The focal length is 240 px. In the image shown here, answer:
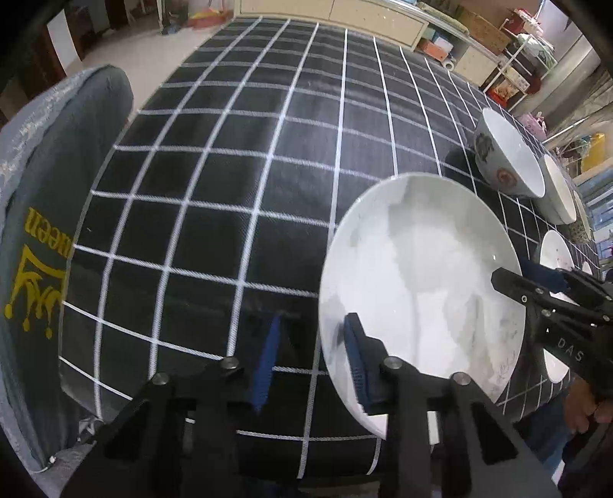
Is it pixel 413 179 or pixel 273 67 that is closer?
pixel 413 179

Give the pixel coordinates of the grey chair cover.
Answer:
(42,215)

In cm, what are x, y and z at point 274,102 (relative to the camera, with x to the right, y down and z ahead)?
(-3.3, -14.2, 18.0)

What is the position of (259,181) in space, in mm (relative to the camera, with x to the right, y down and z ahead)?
(-36, -54, 156)

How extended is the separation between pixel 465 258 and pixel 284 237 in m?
0.141

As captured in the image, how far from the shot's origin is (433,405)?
62mm

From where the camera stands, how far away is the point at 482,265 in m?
0.157

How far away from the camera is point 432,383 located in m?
0.067

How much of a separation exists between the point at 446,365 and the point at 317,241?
0.132m

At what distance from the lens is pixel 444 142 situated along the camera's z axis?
20.8 cm

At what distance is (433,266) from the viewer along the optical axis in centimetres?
15.3

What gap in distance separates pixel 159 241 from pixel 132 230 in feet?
0.090

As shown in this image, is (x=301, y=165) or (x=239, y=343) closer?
(x=239, y=343)

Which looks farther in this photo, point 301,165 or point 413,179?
point 301,165

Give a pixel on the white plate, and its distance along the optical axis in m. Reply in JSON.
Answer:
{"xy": [418, 291], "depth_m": 0.147}

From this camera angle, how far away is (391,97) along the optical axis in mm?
213

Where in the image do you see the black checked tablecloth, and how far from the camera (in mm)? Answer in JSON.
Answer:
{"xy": [238, 172], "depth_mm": 155}

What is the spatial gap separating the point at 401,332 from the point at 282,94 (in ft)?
0.742

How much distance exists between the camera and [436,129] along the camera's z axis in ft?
0.696

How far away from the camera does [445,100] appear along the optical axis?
24.2 cm
